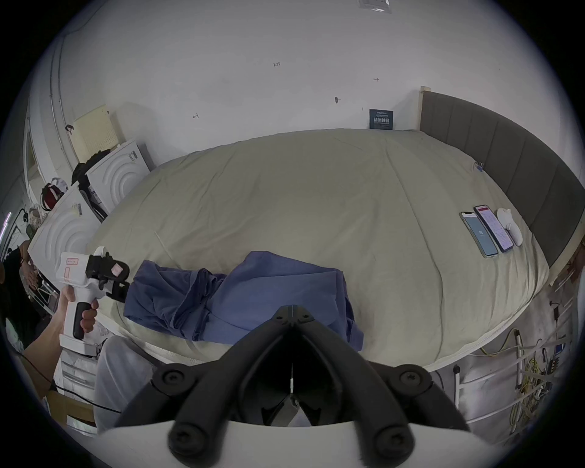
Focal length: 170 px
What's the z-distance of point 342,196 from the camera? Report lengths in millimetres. approx. 406 millimetres
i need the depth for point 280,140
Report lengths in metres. approx. 0.810 metres
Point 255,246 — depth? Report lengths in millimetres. approx. 333 millimetres
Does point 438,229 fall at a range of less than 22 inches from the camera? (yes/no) yes
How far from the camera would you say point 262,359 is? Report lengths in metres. approx. 0.060 metres
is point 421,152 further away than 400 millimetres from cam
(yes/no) yes
